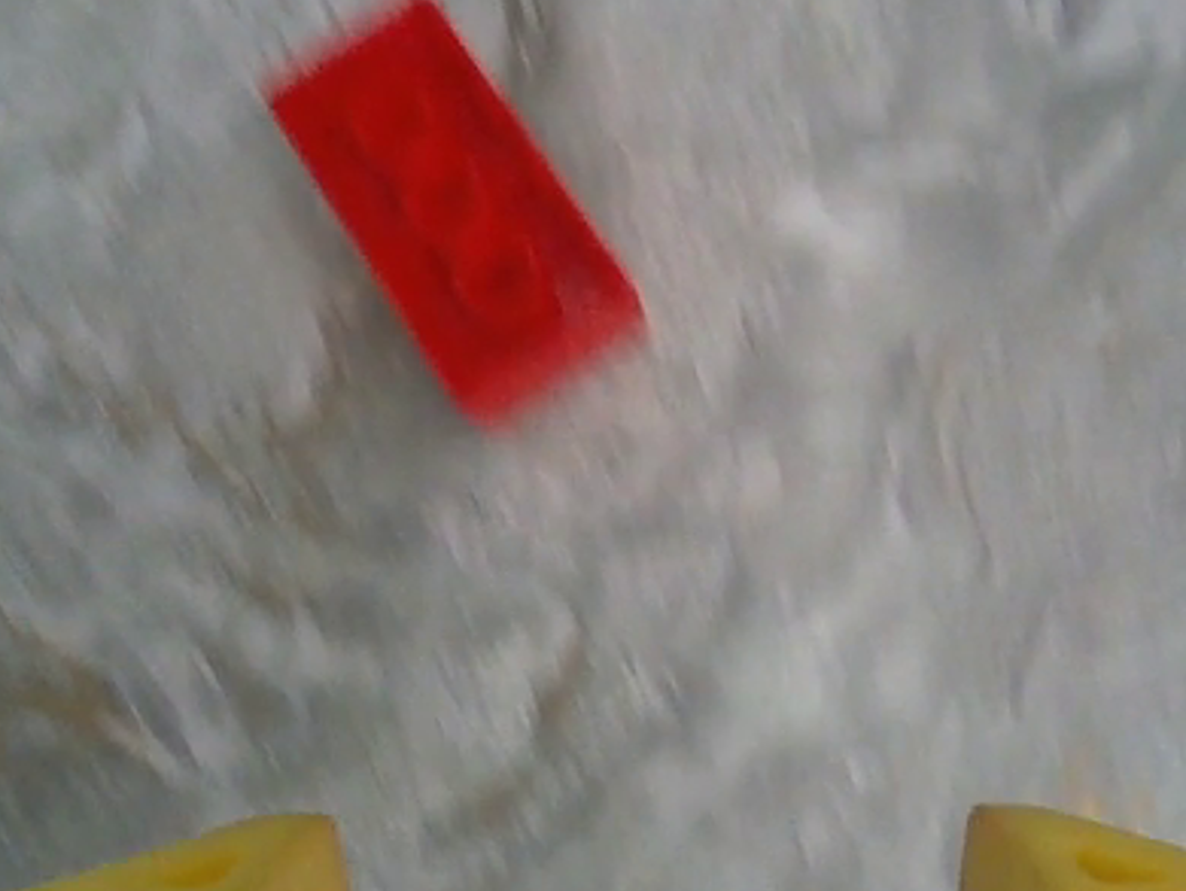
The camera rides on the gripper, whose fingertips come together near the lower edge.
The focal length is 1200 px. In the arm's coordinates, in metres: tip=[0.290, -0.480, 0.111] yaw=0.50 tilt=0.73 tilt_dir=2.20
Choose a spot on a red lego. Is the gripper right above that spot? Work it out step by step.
Red lego: pixel (509, 290)
Where the gripper would land: (716, 821)
Error right in the image ~ -0.029 m
Error up in the image ~ 0.076 m
Image right, in the arm's axes = (cos(yaw), sin(yaw)) = (cos(0.50), sin(0.50)) = (0.878, 0.479)
Image up, in the arm's axes = (-sin(yaw), cos(yaw)) = (-0.479, 0.878)
Move = error right * image right + error up * image up = -0.029 * (0.878, 0.479) + 0.076 * (-0.479, 0.878) = (-0.062, 0.053) m
New position = tip + move = (0.290, -0.480) + (-0.062, 0.053) = (0.228, -0.427) m
Length of the move = sqrt((-0.062)**2 + 0.053**2) = 0.082 m
Lined up (within 0.02 m)? 0.082 >= 0.02, so no
